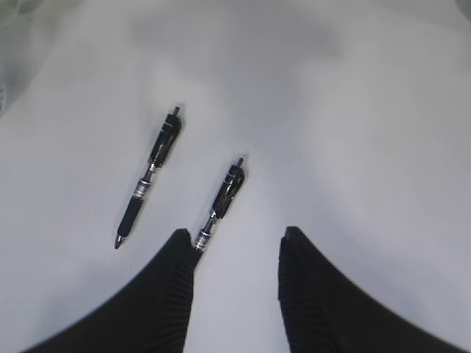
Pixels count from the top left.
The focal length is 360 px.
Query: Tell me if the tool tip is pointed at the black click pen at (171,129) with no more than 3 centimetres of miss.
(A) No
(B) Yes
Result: A
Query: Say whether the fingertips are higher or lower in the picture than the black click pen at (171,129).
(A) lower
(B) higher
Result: A
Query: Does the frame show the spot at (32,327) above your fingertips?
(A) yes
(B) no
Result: B
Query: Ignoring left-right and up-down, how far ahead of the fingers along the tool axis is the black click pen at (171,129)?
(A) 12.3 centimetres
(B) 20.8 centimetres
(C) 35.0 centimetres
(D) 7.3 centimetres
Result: B
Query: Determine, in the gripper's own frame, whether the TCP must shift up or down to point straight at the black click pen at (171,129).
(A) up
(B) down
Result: B
